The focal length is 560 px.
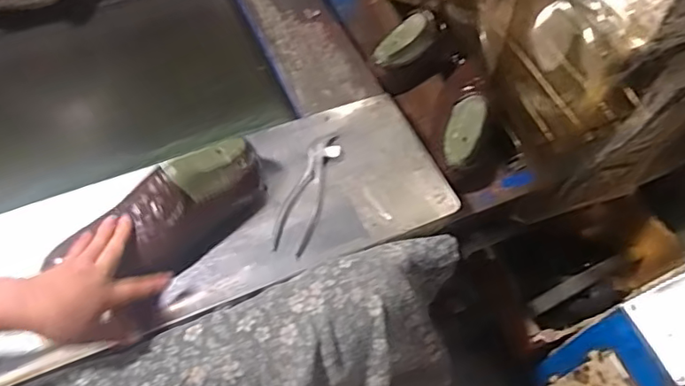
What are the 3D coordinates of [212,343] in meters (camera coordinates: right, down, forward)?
(-0.139, 0.162, 0.605)

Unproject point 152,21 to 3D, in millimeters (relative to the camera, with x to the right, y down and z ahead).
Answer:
(-321, -290, 955)

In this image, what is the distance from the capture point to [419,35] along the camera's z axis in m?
0.904

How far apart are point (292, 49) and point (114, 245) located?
1.427 feet

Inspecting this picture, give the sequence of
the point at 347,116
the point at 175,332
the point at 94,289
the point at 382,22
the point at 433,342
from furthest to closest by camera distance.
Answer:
the point at 382,22 > the point at 347,116 > the point at 433,342 > the point at 175,332 > the point at 94,289

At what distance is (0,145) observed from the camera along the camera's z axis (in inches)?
34.93

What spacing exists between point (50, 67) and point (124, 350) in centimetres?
53.5

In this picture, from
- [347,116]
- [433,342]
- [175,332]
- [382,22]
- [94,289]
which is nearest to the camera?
[94,289]

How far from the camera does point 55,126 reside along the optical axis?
2.947 feet

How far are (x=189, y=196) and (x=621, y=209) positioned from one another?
107.0 cm

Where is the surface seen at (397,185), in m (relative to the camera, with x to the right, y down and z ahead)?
(0.076, -0.010, 0.770)

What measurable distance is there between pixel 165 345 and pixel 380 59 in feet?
1.748

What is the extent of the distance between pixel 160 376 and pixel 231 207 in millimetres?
222

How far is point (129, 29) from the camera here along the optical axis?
94.6 cm

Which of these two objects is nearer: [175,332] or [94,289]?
[94,289]

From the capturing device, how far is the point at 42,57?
0.927 metres

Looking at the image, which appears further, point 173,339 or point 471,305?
point 471,305

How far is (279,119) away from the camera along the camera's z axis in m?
0.829

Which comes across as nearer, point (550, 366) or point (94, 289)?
point (94, 289)

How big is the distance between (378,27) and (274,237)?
505 millimetres

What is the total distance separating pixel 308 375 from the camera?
0.609m

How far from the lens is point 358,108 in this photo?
825 mm

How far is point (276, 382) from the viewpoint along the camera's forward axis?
60.6cm
